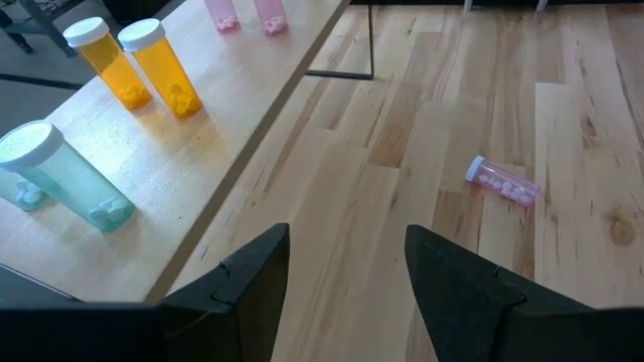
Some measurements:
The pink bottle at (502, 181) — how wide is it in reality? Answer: 2.3 cm
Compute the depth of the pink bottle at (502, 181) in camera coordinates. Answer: 31.5 cm
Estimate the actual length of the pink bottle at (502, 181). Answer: 6.5 cm
